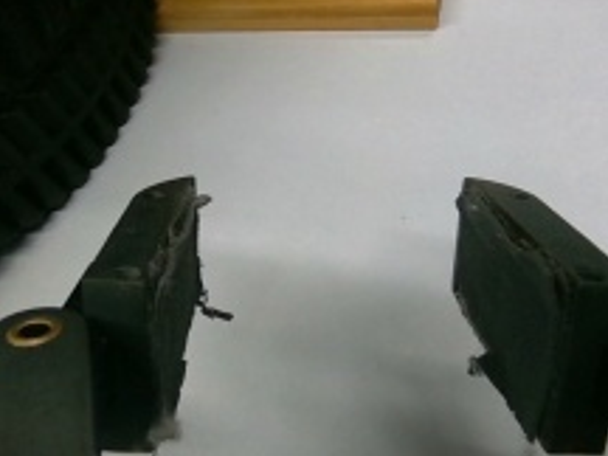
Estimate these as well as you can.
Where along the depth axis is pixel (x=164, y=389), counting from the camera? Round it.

3 in, roughly.

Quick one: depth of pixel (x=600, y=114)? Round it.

Estimated at 6 in.

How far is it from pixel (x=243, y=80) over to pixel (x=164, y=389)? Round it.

They're about 5 in apart.

